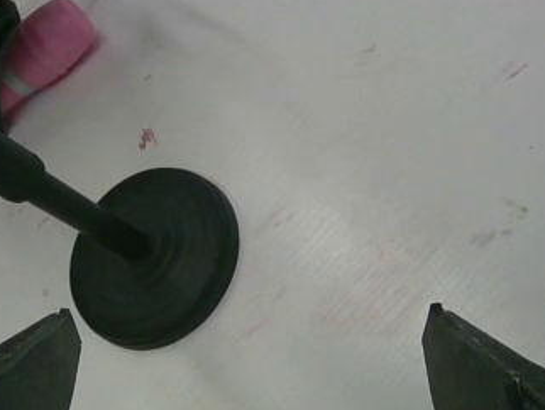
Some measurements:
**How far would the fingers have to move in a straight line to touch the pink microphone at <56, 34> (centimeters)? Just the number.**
38.1

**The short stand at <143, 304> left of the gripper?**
Yep.

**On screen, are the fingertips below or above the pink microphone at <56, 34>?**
Below.

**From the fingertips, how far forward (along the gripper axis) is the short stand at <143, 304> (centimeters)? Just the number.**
13.1

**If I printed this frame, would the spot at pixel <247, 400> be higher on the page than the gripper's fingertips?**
Nope.

